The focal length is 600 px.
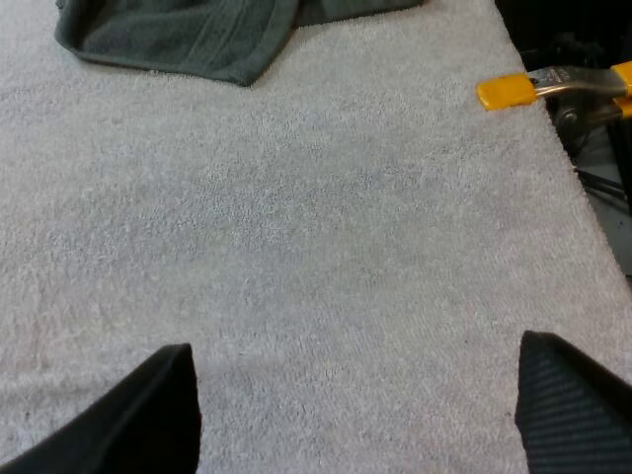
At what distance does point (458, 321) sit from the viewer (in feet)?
0.99

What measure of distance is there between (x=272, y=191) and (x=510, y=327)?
0.17 metres

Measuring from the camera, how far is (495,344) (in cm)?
29.2

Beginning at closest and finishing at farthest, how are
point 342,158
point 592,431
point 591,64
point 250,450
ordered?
point 592,431 < point 250,450 < point 342,158 < point 591,64

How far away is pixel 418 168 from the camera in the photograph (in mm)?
371

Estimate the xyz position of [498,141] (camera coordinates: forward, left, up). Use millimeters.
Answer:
(374, -108, 65)

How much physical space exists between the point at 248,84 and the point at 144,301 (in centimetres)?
19.1

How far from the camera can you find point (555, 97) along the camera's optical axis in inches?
15.71

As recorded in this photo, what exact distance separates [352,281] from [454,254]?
0.06 metres

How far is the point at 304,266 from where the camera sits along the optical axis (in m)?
0.34

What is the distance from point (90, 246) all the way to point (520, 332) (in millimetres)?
255

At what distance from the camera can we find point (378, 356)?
29.6cm

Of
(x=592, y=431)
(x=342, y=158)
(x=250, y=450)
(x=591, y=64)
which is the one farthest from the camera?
(x=591, y=64)

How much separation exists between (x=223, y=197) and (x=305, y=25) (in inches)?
7.09

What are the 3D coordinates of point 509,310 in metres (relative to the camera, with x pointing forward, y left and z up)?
(0.302, -0.093, -0.032)

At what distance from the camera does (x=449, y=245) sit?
1.087 feet

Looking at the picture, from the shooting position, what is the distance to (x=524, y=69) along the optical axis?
1.358 ft

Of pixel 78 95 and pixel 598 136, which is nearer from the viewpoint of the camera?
pixel 78 95

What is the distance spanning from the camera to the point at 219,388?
0.977ft

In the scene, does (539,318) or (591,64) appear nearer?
(539,318)

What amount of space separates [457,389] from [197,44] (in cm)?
34.1

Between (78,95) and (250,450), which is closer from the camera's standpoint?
(250,450)

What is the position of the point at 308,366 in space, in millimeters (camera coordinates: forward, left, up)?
(298, 7, -60)
